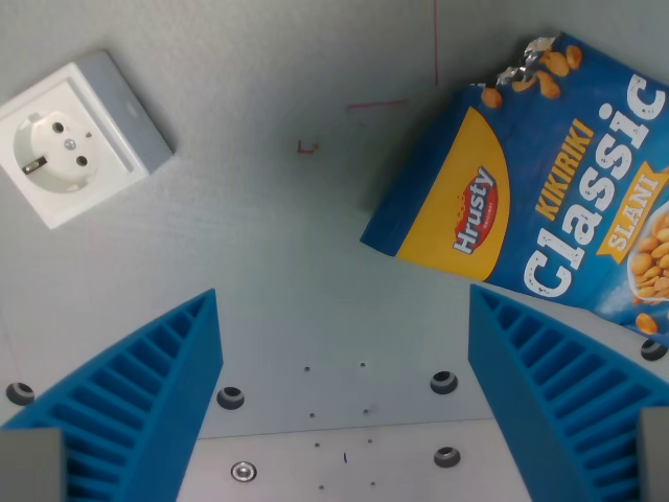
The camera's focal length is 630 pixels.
Can you see a grey table? Return a boolean.

true

Point to the snack bag. (Use "can't see it" if it's out of view.)

column 544, row 178

Work out how far the wall socket is from the camera's viewpoint. (Unit: cm) Round it. (Use "can't see it" if it's out of view.)

Close to 32 cm.

Which is the far one, point column 468, row 475 or point column 575, row 74?

The farther one is point column 468, row 475.

